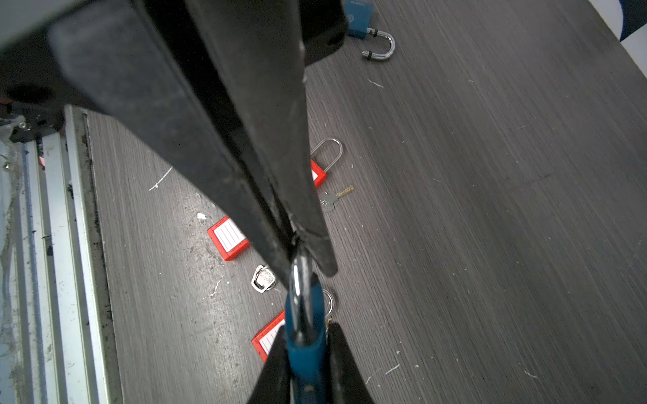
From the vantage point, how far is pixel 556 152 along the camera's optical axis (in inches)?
10.82

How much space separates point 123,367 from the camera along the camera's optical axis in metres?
0.236

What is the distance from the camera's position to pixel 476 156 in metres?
0.275

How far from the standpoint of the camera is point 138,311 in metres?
0.247

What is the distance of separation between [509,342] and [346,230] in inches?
7.71

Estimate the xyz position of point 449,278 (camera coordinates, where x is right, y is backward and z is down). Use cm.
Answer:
(15.3, -24.7, 7.7)

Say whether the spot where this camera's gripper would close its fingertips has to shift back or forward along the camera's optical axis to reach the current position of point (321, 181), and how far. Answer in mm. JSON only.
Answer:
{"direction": "forward", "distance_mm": 162}

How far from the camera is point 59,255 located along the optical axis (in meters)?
0.260

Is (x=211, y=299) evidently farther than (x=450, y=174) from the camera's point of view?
No

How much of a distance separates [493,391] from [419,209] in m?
0.181

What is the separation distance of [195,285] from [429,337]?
25.5 cm

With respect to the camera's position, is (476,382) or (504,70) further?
(504,70)

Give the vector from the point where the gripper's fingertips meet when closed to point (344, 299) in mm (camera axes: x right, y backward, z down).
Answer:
(40, -150, 46)

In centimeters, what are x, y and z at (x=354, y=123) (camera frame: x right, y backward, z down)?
(5.8, -28.8, -9.5)

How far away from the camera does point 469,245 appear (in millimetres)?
253

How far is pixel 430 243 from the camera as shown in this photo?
0.255m

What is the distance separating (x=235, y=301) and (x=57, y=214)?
23.8cm

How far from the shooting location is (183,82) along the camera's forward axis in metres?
0.048

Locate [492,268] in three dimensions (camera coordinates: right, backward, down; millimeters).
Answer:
(201, -248, 67)

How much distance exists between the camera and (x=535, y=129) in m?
0.281

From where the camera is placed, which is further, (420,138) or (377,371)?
(420,138)

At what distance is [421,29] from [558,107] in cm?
19.9

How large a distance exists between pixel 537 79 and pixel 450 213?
0.215 m

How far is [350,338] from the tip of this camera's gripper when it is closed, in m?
0.169

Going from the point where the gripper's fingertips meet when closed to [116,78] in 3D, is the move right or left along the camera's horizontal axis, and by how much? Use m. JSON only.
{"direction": "left", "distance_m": 0.038}
